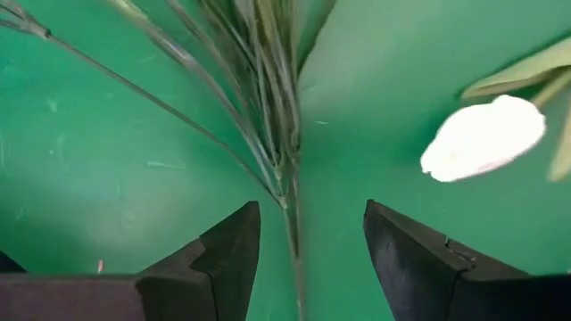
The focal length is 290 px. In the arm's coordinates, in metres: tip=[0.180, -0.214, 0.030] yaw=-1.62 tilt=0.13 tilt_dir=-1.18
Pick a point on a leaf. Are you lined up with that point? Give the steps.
Leaf: at (536, 68)
Where the gripper would land: (300, 182)
Gap right in the picture ≈ 0.102 m
Gap up in the picture ≈ 0.054 m
Picture right, in the arm's axes = (cos(yaw), sin(yaw)) = (cos(-1.62), sin(-1.62)) = (-0.049, -0.999)
Picture up, in the arm's axes = (-sin(yaw), cos(yaw)) = (0.999, -0.049)
Move = gap right × picture right + gap up × picture up = 0.102 × (-0.049, -0.999) + 0.054 × (0.999, -0.049) = (0.049, -0.105) m
Target = tip + move = (0.180, -0.214) + (0.049, -0.105) = (0.229, -0.319) m
Distance to move = √(0.049² + (-0.105)²) = 0.116 m
Lined up (within 0.02 m)? 0.116 ≥ 0.02, so no
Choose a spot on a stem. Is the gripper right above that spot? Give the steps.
Stem: at (558, 84)
Where the gripper would land: (300, 182)
Gap right in the picture ≈ 0.112 m
Gap up in the picture ≈ 0.047 m
Picture right, in the arm's axes = (cos(yaw), sin(yaw)) = (cos(-1.62), sin(-1.62)) = (-0.049, -0.999)
Picture up, in the arm's axes = (-sin(yaw), cos(yaw)) = (0.999, -0.049)
Move = gap right × picture right + gap up × picture up = 0.112 × (-0.049, -0.999) + 0.047 × (0.999, -0.049) = (0.041, -0.114) m
Target = tip + move = (0.180, -0.214) + (0.041, -0.114) = (0.221, -0.328) m
Distance to move = √(0.041² + (-0.114)²) = 0.121 m
Lined up (within 0.02 m)? 0.121 ≥ 0.02, so no
